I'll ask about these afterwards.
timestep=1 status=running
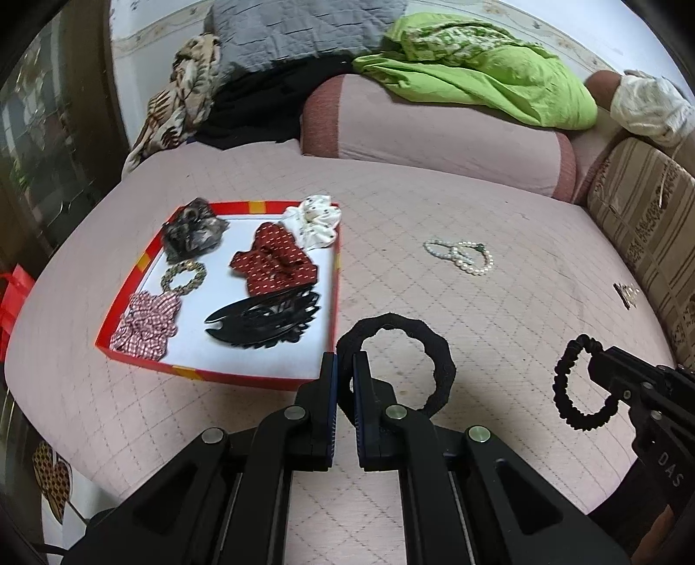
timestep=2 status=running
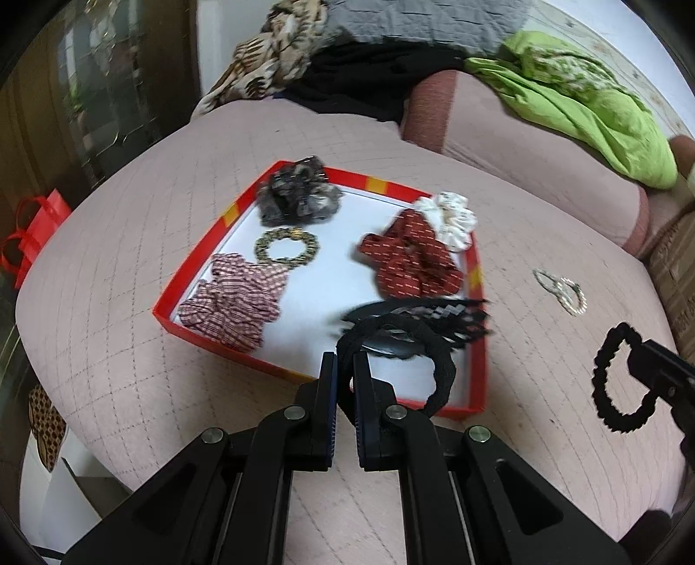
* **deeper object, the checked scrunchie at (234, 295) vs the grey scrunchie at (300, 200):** the grey scrunchie
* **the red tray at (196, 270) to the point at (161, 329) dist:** 6 cm
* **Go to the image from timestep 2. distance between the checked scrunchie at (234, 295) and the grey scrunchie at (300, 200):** 12 cm
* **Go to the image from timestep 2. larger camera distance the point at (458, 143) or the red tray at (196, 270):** the point at (458, 143)
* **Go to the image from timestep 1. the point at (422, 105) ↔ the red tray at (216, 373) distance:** 67 cm
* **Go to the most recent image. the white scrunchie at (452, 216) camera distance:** 28 cm
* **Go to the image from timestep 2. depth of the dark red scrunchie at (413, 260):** 24 cm
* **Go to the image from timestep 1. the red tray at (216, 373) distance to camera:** 20 cm
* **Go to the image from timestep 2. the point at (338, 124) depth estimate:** 50 cm
